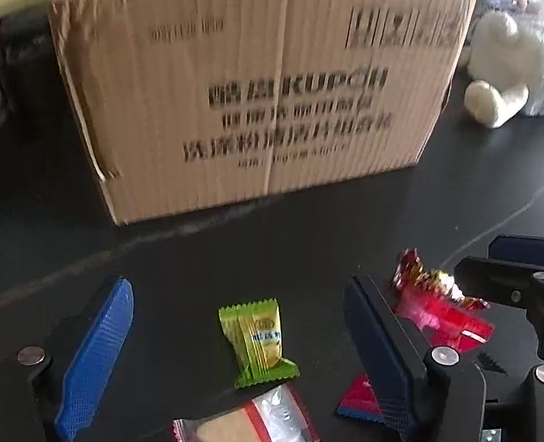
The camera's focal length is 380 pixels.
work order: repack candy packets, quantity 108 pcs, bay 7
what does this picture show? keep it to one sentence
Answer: a gripper is over a dark surface with some small colourful wrapped packets on it and a cardboard box behind them.
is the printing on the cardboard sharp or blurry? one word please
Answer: blurry
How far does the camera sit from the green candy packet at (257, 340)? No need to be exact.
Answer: 18 cm
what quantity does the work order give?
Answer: 108 pcs
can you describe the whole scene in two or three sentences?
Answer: a few small shiny packets in green, red and other colours lie on a dark surface, near the blue and black fingers of a gripper. a brown cardboard box with dark printing stands behind them. something white and fluffy is in the top right corner.
